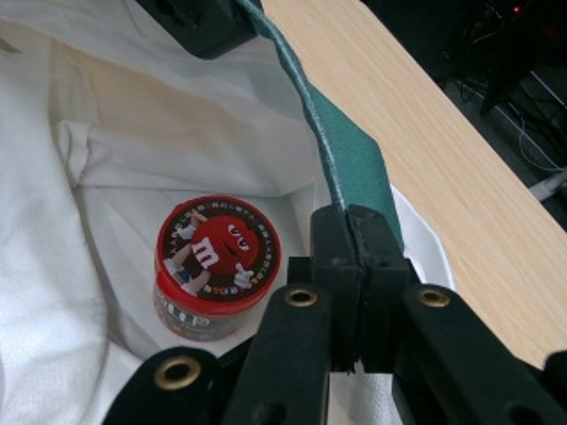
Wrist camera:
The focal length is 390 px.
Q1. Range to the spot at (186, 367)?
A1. 59 mm

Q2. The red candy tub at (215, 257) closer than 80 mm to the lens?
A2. Nope

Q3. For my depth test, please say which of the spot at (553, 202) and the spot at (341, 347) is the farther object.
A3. The spot at (553, 202)

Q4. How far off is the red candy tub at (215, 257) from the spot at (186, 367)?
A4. 140 mm

